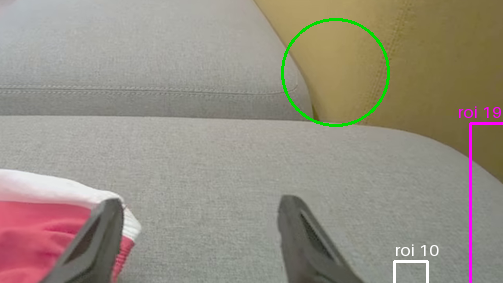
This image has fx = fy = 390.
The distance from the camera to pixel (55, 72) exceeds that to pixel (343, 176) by 170 millimeters.
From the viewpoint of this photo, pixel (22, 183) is 208 millimeters away.
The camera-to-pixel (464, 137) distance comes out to 592 millimeters.
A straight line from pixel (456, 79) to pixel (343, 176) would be 294 millimeters long.
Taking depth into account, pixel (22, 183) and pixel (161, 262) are 95 millimeters apart.
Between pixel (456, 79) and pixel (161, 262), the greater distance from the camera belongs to pixel (456, 79).
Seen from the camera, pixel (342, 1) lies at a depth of 598 millimeters.
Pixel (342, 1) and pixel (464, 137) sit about 259 millimeters from each other.
